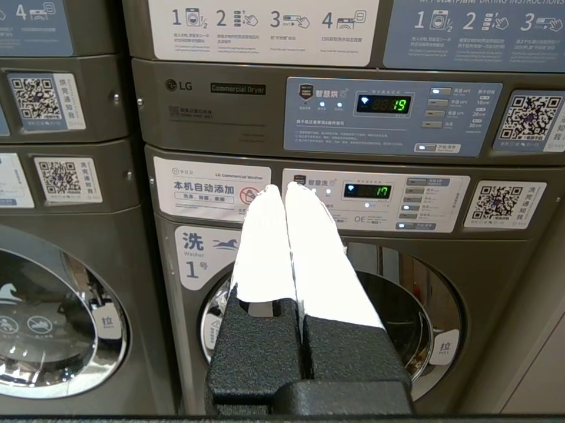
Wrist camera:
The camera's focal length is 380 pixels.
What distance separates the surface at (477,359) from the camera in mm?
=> 877 millimetres
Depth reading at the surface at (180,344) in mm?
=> 843 millimetres
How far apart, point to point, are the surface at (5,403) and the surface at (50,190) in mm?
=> 698 millimetres
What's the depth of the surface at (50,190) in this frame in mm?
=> 629 millimetres
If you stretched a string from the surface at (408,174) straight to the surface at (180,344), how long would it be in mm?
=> 601 millimetres
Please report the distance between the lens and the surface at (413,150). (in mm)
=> 565 millimetres
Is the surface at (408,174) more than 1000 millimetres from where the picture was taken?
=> no
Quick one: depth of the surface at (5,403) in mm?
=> 935 millimetres
